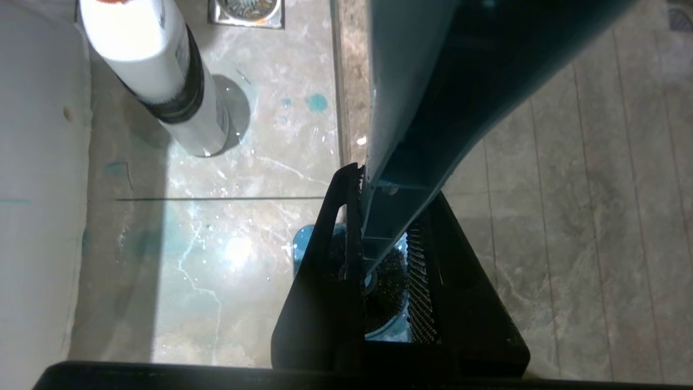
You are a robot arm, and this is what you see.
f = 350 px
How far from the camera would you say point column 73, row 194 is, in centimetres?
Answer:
38.9 centimetres
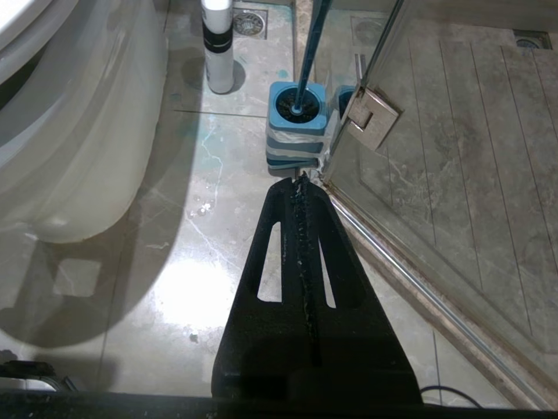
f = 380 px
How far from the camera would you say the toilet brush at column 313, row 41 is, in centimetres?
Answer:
53.3 centimetres
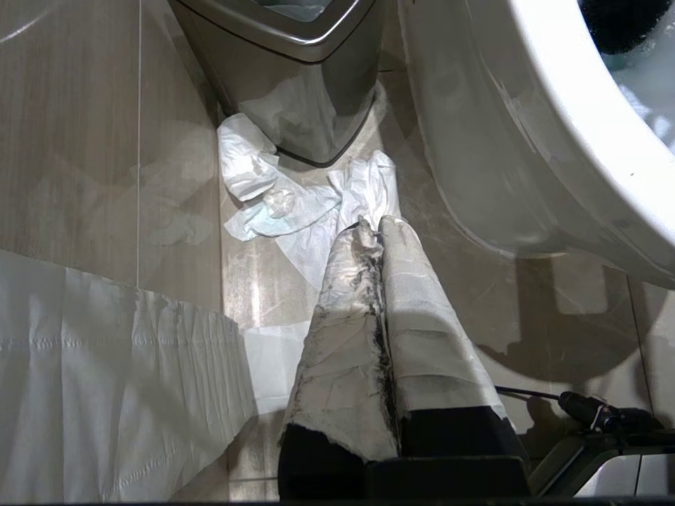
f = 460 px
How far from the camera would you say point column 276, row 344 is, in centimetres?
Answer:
56.2 centimetres
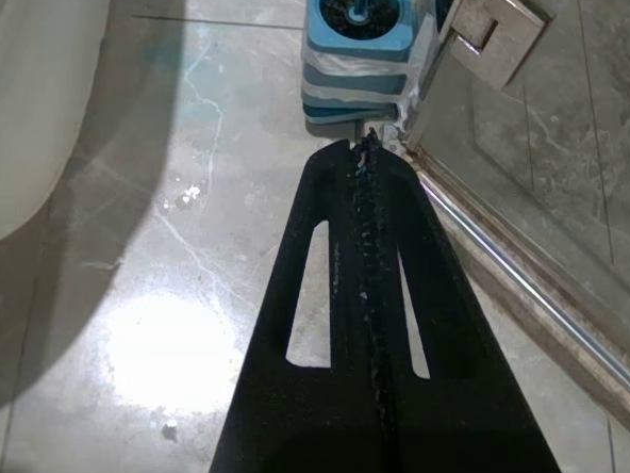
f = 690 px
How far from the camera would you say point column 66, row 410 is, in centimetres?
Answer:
67.4 centimetres
